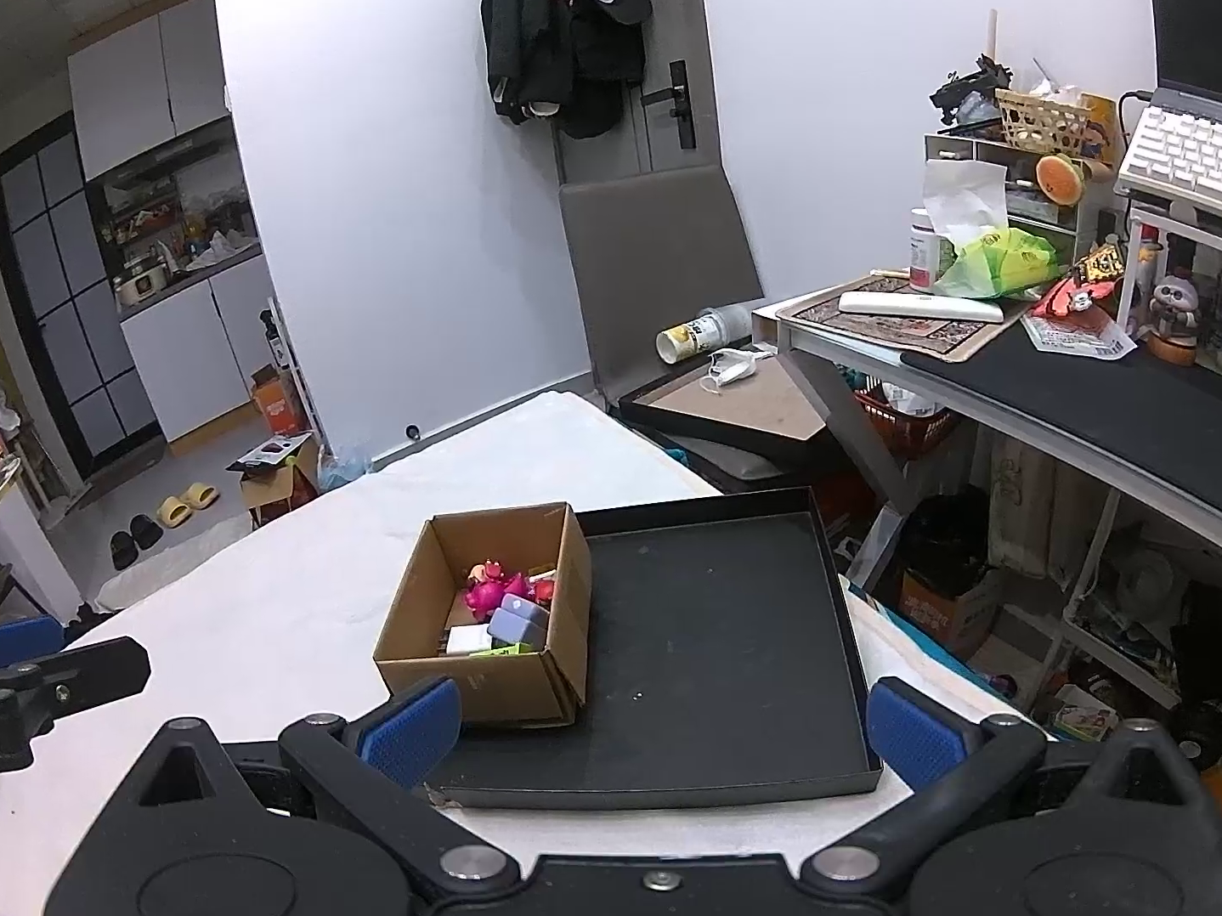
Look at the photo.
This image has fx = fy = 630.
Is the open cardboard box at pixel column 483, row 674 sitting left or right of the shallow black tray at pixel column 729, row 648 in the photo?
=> left
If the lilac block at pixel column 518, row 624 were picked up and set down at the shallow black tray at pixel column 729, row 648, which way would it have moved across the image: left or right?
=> right
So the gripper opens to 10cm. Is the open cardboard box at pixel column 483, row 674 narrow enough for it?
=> nope
